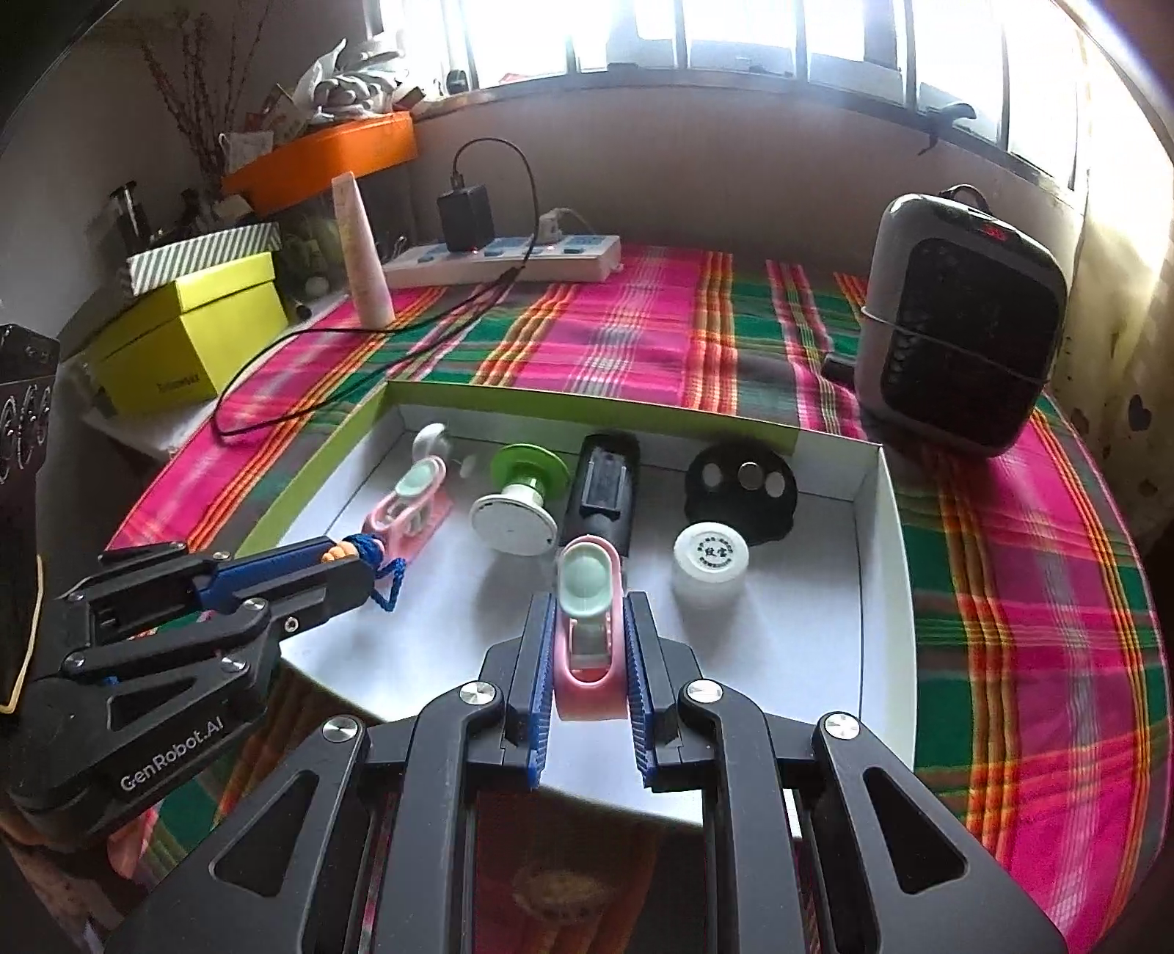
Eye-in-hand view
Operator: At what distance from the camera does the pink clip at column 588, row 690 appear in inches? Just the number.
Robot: 4
